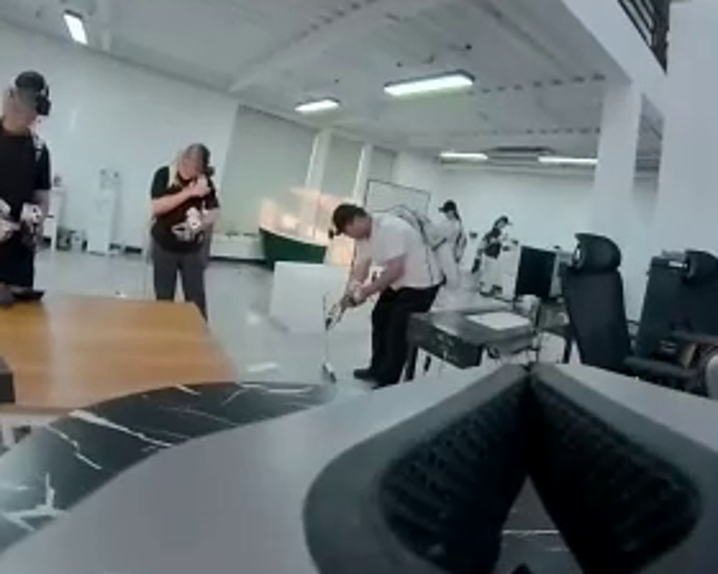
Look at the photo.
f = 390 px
Is point [244, 411] out past 0.4 meters from the camera?
A) No
B) Yes
-> B
Check the photo: how much farther is point [314, 313] than point [483, 62]?
A) 1.9 meters
B) 1.1 meters
-> A
Straight-line distance, point [219, 403] to point [314, 313]?
A) 1.9 meters
B) 0.9 meters
C) 7.9 meters
D) 3.9 meters
-> D
depth from camera for point [593, 1]
A) 1.5 meters
B) 0.4 meters
C) 1.0 meters
D) 0.6 meters
-> A
Work out how far point [583, 32] is from the camera's viewpoint.
A) 1.5 meters
B) 3.2 meters
-> A
What distance is there between point [244, 411] and point [483, 62]?
A) 1.1 meters
B) 3.1 meters
C) 2.2 meters
D) 1.5 meters
-> B
What's the z-distance of point [188, 367] from the camera?
A) 0.6 meters
B) 1.0 meters
C) 1.6 meters
D) 2.6 meters
-> C
